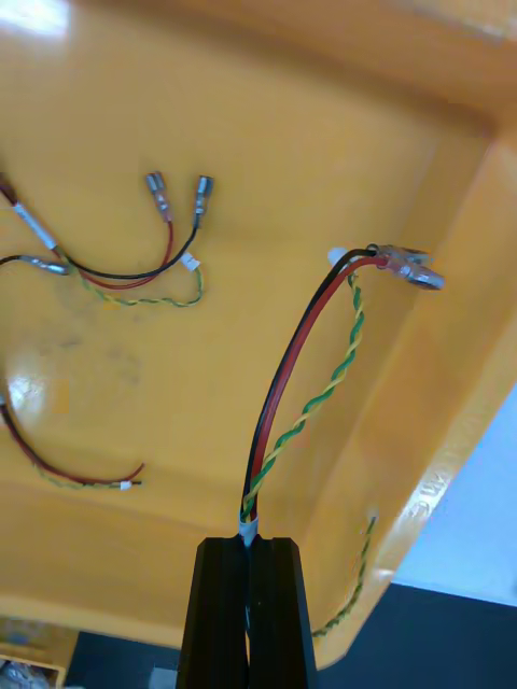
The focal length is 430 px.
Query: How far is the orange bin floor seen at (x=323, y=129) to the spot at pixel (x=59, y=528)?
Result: 25.9 cm
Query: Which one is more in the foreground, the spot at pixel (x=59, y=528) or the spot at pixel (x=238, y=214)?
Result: The spot at pixel (x=238, y=214)
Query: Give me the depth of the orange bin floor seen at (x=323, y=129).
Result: 17.9 cm
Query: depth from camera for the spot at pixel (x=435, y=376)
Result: 18.2 cm
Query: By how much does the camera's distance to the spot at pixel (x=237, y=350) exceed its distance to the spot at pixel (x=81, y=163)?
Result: 3.8 cm
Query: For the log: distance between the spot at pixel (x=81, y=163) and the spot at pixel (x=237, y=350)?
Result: 11.3 cm
